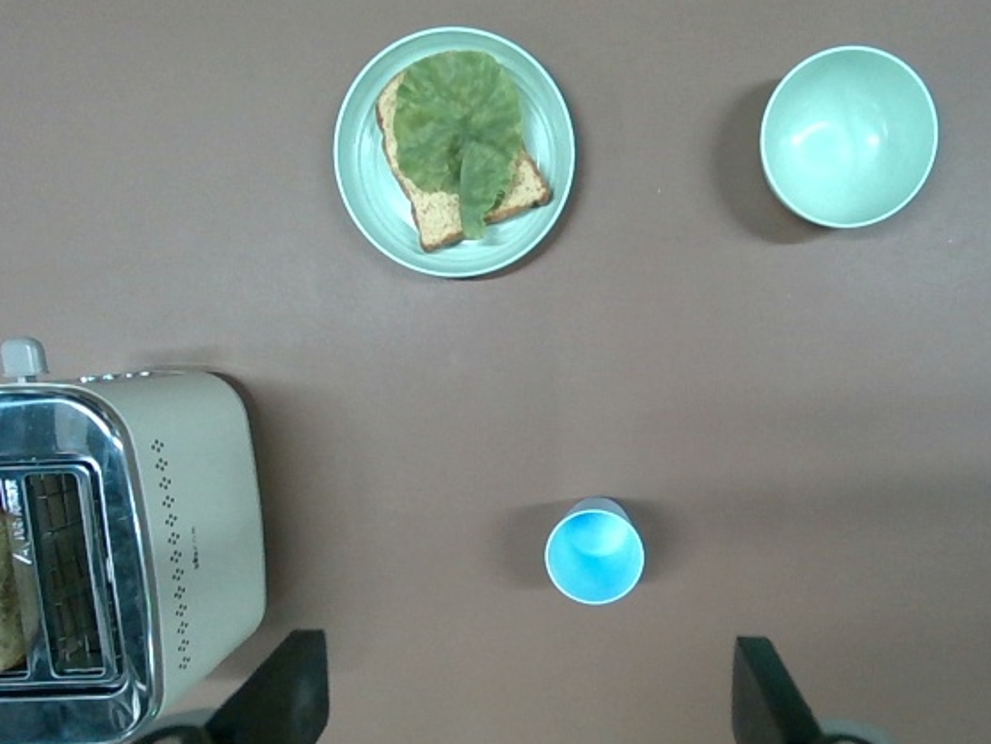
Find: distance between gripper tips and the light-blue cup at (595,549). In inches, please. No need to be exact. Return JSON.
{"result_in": 17}
